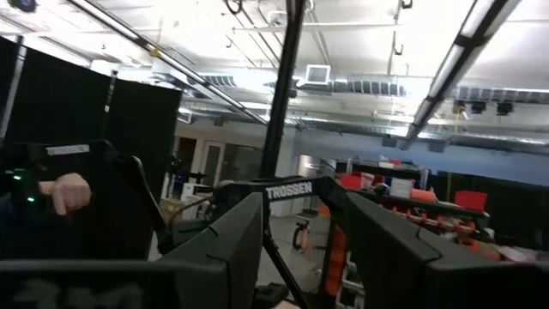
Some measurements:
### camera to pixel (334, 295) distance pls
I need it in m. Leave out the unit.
2.391

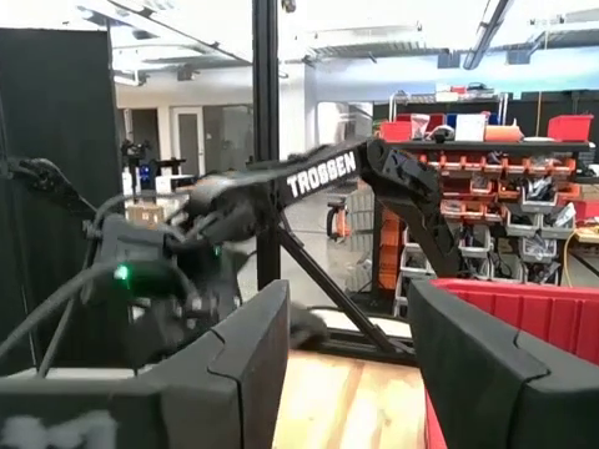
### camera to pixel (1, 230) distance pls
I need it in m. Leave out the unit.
1.902

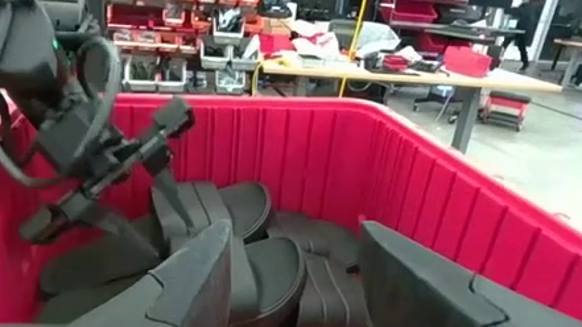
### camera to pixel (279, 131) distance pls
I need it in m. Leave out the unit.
0.534

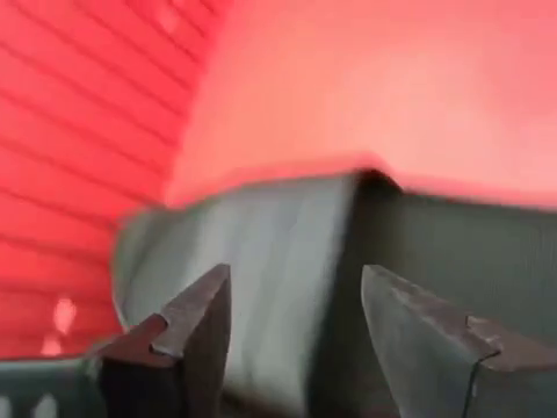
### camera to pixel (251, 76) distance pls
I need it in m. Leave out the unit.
0.330

